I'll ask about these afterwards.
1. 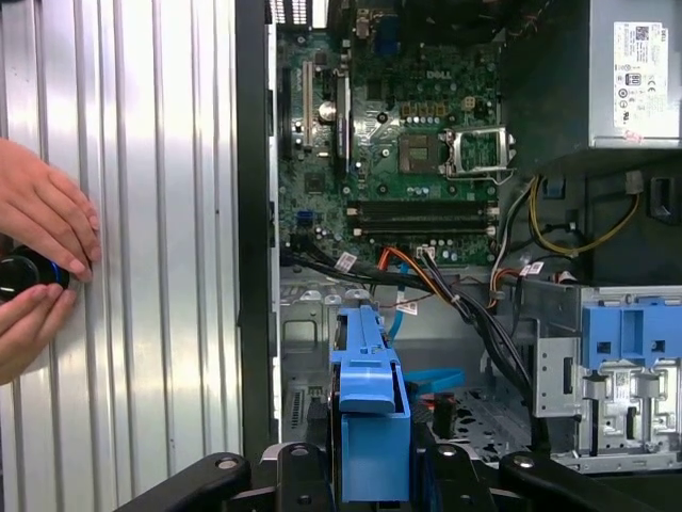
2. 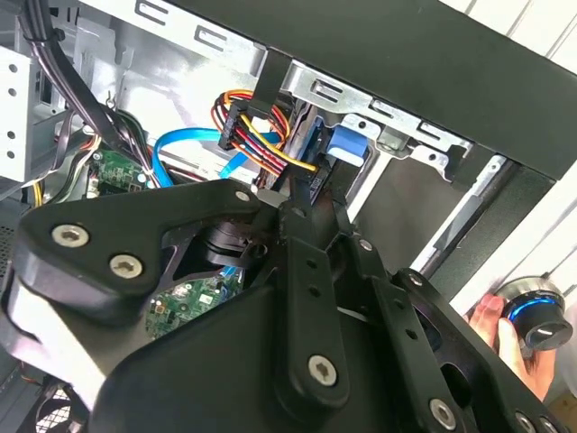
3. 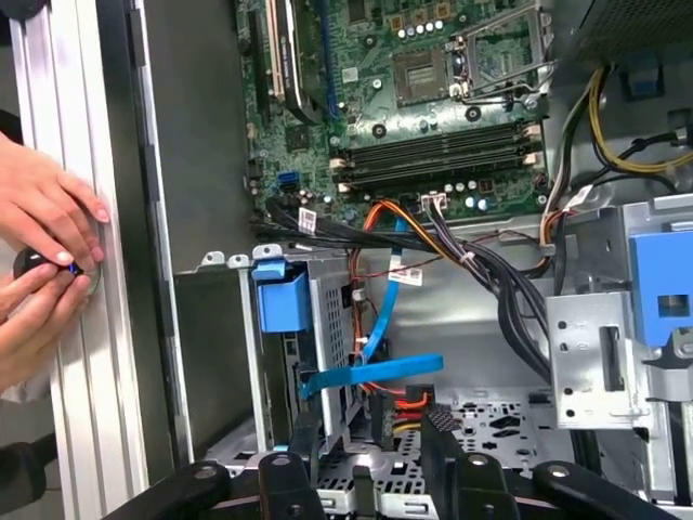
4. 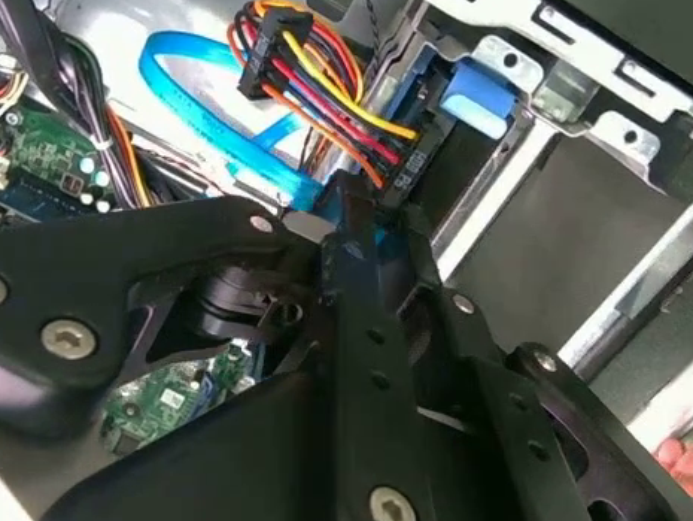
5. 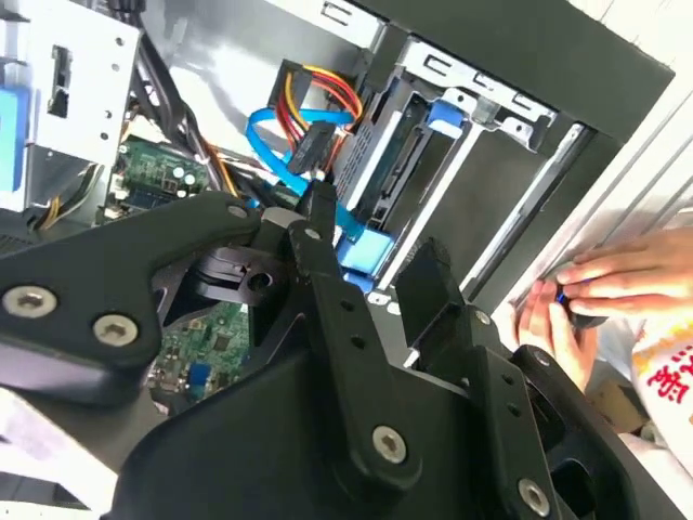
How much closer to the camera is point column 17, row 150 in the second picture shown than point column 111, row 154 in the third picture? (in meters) 0.077 m
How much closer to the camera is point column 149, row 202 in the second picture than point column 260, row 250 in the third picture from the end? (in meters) 0.147 m
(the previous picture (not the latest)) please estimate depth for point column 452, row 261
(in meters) 0.165 m
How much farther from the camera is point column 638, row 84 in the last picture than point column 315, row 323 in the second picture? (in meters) 0.119 m
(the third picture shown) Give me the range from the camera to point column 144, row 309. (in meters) 0.237 m
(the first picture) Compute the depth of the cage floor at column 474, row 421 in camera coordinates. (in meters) 0.408 m
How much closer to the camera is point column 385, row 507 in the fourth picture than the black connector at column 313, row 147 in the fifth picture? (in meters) 0.111 m
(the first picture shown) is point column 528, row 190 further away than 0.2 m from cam Yep
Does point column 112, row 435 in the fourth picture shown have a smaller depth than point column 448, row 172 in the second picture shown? Nope
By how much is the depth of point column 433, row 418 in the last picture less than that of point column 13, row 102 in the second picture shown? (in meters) 0.071 m
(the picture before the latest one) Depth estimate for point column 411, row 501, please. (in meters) 0.065 m
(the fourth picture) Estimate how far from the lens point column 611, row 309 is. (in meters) 0.156 m
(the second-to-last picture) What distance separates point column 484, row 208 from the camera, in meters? 0.158 m
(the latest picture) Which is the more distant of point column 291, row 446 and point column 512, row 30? Point column 512, row 30
